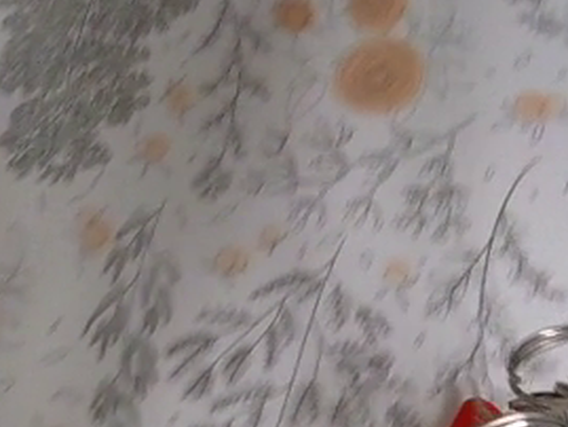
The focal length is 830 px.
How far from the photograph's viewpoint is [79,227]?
0.359 metres

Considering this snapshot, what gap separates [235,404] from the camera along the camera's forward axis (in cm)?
30.9

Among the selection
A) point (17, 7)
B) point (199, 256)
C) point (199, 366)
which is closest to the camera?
point (199, 366)

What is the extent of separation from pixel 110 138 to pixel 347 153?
0.358ft

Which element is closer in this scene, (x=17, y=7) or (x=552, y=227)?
(x=552, y=227)

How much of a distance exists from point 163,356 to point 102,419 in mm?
34

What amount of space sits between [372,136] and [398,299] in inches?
2.99

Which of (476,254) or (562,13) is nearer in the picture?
(476,254)

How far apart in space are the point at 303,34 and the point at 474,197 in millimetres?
115

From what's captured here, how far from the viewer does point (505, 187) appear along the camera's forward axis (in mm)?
336

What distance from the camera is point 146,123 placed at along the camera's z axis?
1.248 ft

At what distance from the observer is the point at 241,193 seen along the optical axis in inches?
13.93

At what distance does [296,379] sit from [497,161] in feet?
0.398

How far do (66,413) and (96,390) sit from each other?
0.048 ft

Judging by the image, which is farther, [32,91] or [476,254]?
[32,91]

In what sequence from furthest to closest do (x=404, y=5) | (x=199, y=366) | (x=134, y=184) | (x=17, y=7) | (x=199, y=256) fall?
1. (x=17, y=7)
2. (x=404, y=5)
3. (x=134, y=184)
4. (x=199, y=256)
5. (x=199, y=366)

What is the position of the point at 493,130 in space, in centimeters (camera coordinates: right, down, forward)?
(8.6, -3.4, 35.0)

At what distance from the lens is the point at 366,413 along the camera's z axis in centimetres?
29.9

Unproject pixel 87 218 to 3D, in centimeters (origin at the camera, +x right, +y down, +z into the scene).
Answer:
(-8.6, 0.3, 36.0)

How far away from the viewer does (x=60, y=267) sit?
1.149 ft

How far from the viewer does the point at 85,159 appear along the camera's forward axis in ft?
1.234

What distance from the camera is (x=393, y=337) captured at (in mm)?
312

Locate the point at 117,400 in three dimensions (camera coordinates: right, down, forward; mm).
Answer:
(-66, 74, 317)
